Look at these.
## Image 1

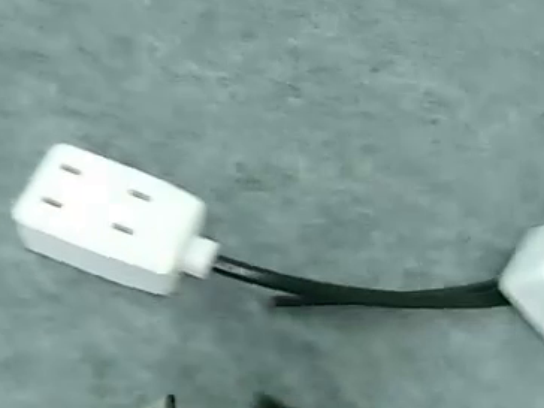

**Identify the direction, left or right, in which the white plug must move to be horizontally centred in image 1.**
Right.

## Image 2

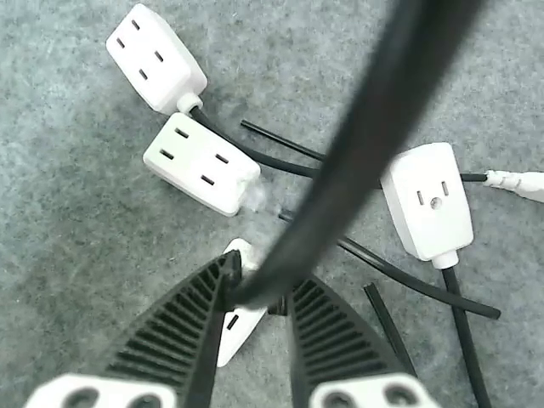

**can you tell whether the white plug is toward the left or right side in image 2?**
Right.

